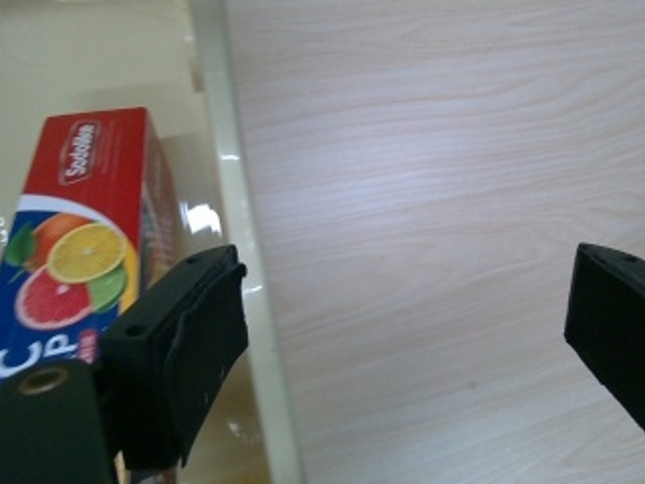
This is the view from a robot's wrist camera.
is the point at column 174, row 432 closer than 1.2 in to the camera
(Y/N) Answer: N
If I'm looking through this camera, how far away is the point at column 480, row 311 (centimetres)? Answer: about 32.1 cm
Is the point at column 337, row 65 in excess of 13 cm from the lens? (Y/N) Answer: Y
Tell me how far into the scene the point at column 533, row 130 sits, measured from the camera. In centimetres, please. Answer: about 34.0 cm
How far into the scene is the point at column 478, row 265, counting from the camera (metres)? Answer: about 0.324 m
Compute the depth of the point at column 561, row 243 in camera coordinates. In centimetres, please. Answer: about 33.6 cm
